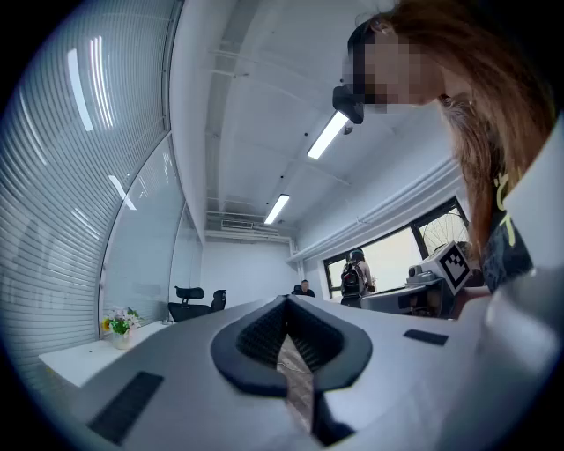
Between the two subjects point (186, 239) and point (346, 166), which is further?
point (346, 166)

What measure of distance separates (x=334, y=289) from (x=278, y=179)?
3313mm

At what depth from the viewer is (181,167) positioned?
4.194 feet

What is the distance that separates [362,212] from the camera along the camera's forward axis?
246.5 centimetres

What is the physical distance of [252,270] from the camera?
3945mm

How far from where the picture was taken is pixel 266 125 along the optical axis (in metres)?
1.85

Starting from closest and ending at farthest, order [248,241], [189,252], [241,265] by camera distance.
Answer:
[189,252], [241,265], [248,241]

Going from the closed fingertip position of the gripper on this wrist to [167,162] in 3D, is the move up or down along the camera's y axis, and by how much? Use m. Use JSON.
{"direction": "up", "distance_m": 0.688}

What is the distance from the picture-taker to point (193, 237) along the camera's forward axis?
7.658ft

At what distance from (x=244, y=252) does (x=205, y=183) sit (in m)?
2.32

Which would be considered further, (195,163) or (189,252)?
(189,252)

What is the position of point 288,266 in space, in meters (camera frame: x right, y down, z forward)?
(0.165, 1.363, 4.554)

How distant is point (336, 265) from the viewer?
356.7 cm

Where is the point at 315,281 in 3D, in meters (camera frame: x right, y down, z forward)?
(0.983, 1.654, 3.860)

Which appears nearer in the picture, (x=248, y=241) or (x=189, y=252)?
(x=189, y=252)

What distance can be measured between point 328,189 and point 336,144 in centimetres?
126.7

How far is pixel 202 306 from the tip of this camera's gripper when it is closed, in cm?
157.0

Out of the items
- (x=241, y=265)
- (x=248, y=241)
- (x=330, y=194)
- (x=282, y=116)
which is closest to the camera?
(x=282, y=116)

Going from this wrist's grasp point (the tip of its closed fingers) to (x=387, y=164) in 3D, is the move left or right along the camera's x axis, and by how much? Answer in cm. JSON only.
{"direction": "right", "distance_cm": 192.4}

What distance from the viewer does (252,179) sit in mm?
2854

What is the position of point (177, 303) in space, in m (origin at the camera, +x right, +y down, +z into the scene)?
(-1.137, 0.813, 1.083)

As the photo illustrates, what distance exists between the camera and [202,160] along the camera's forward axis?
2.08 m

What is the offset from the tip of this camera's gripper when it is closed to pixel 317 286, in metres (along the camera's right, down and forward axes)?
(1.007, 1.725, 3.633)

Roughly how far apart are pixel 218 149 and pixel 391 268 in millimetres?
4050

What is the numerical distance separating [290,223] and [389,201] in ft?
10.50

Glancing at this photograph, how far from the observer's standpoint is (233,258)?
3.85 metres

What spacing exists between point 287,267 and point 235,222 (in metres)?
2.31
